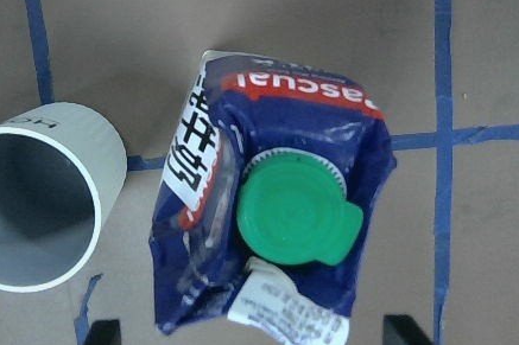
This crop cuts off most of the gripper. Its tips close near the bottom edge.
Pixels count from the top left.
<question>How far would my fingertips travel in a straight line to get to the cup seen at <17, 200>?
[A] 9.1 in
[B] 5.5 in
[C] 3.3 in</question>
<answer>[A]</answer>
